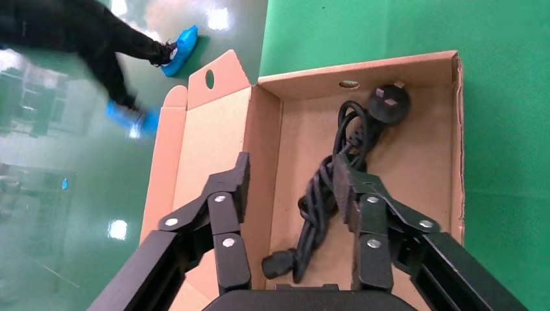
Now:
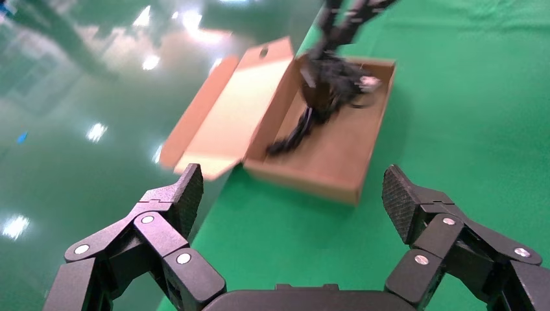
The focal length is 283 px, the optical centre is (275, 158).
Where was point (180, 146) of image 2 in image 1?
hidden
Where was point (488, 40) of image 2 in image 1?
out of view
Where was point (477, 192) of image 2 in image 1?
out of view
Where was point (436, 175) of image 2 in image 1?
out of view
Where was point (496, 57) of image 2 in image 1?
out of view
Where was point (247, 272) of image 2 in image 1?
out of view
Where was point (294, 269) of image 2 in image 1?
out of view
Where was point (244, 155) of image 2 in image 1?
hidden
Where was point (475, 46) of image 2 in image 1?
out of view
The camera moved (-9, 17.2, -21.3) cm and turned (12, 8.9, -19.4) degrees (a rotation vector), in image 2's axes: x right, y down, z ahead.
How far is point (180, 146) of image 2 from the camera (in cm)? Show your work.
Match in image 1: hidden, so can't triangulate
Depth ≈ 55.0 cm
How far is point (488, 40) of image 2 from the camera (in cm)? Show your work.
Match in image 1: out of view, so can't triangulate
Depth ≈ 48.2 cm
